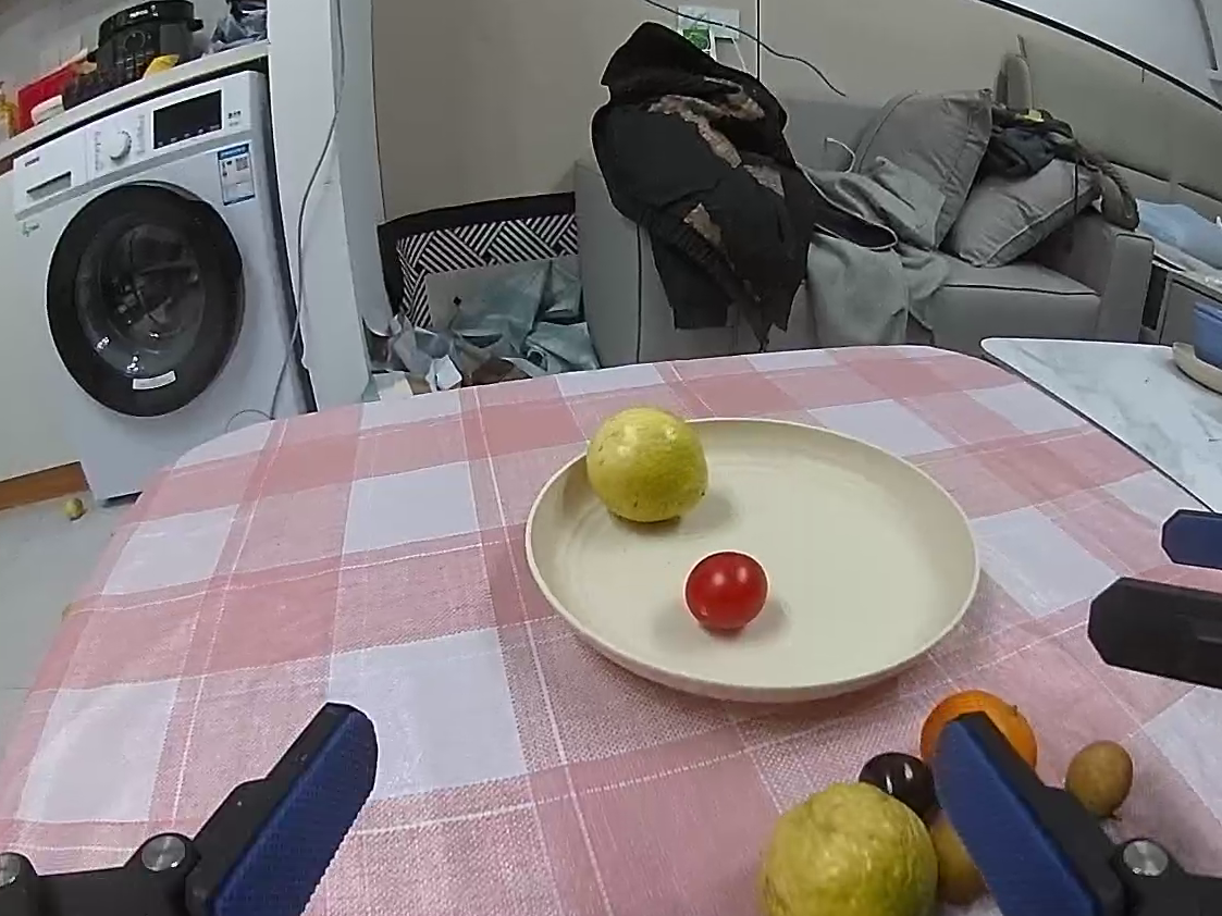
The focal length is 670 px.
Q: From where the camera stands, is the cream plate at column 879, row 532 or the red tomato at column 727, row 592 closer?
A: red tomato
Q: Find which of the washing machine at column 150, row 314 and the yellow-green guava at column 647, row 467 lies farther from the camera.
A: washing machine
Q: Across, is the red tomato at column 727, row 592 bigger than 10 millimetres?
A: Yep
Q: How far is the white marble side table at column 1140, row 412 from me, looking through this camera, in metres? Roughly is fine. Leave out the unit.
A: 0.70
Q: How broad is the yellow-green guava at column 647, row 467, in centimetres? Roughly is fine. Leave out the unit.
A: 6
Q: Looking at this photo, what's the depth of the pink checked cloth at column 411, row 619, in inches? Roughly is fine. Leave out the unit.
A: 11
